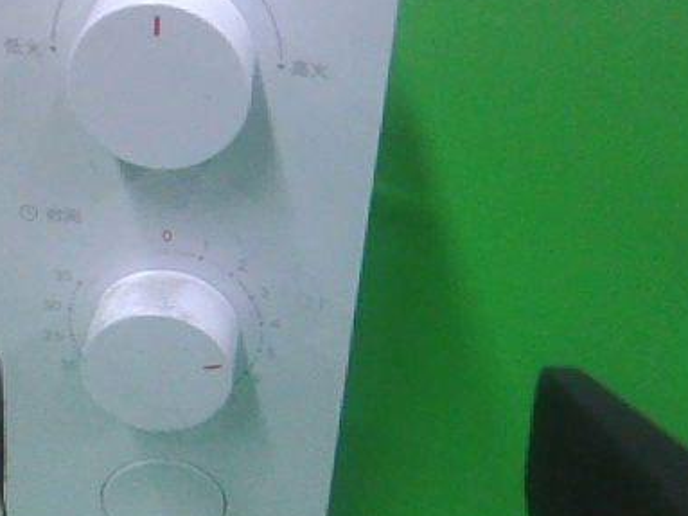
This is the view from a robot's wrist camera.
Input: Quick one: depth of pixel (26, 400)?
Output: around 9.2 in
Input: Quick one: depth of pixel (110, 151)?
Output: around 7.1 in
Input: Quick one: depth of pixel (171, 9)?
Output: around 6.5 in
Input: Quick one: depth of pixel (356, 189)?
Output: around 8.1 in
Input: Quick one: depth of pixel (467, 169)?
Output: around 20.4 in
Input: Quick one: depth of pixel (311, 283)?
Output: around 8.6 in
